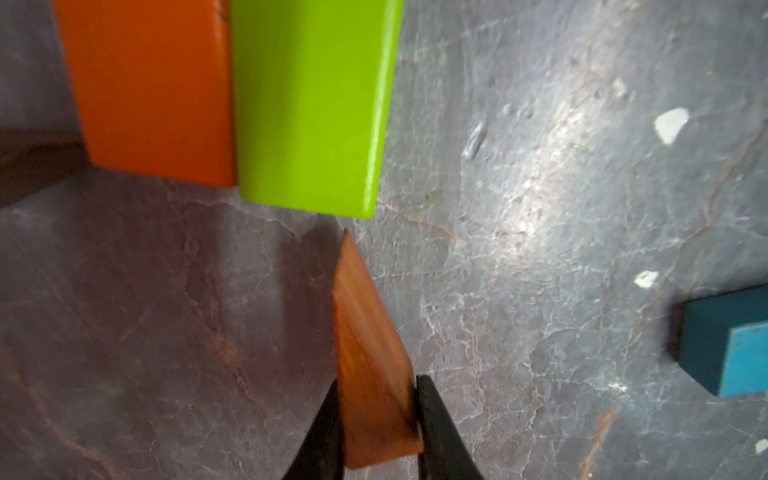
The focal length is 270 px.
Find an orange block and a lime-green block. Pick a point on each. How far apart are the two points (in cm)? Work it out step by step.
Orange block: at (145, 51), depth ≈ 4.8 cm
Lime-green block: at (313, 51), depth ≈ 4.8 cm
Difference in the image plane ≈ 3.0 cm
Depth difference = 4.8 - 4.8 = 0.0 cm
Total distance = √(difference in the image plane² + depth difference²) = √(3.0² + 0.0²) = 3.0 cm
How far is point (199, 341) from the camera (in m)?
0.111
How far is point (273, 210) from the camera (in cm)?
9.0
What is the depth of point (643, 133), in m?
0.078
